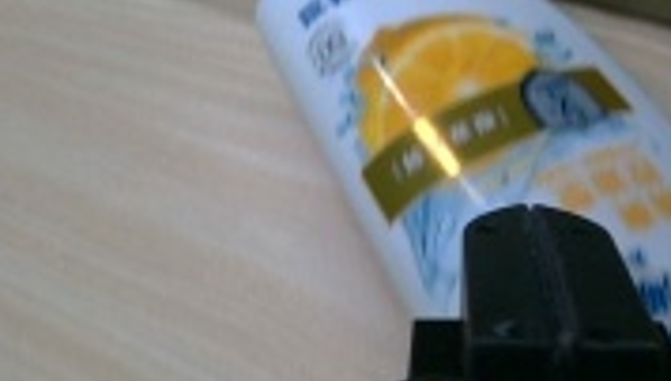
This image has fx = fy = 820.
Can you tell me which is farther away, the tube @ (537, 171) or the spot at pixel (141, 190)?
The spot at pixel (141, 190)
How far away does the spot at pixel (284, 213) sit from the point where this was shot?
18.6 cm
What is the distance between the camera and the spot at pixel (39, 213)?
20.5 cm
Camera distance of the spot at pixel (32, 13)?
24.4 cm
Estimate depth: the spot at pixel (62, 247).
19.7 cm
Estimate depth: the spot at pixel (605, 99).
14.1 cm
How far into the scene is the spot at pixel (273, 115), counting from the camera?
20.2 cm
